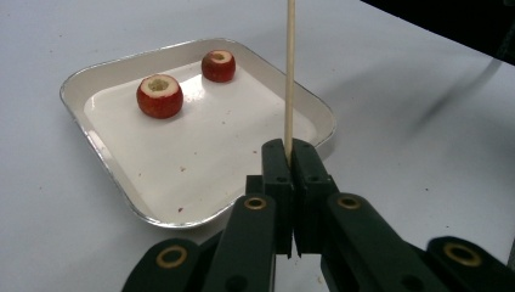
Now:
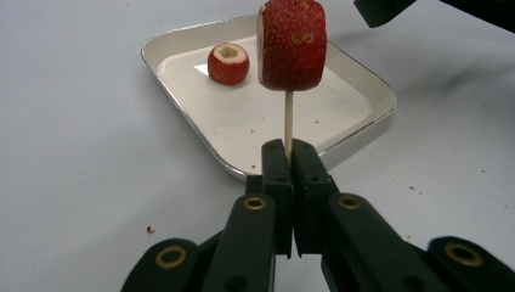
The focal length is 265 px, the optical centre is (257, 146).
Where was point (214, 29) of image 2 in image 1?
[148, 59]
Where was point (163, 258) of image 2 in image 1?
on the gripper
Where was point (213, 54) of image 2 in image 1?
[140, 88]
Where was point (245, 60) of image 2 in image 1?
[177, 92]
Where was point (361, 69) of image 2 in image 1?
[302, 92]
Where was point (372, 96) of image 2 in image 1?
[314, 119]
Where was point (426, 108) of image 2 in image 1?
[372, 126]
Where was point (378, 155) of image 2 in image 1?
hidden
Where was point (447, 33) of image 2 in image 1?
[395, 45]
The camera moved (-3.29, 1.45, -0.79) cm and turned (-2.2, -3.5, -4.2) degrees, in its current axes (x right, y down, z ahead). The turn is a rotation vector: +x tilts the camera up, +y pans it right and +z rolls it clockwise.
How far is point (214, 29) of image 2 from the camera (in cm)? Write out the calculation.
In image 1: (148, 59)
Lens distortion: small
Without the rotation = (148, 59) rotated by (2.2, 3.5, 4.2) degrees = (172, 43)
Parallax in x = 172 - 214 = -42 px
Pixels from centre = 172 - 257 = -85 px
Depth = (focal length * move right - pixels from centre * move ahead) / parallax = (265 * (-3.29) - (-85) * (-0.79)) / (-42) = (-871.85 - 67.15) / (-42) = -939 / (-42) = 22.4 cm
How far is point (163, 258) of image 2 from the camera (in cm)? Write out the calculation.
In image 1: it moves with the camera, so can't triangulate
Estimated depth ~ 5.5 cm
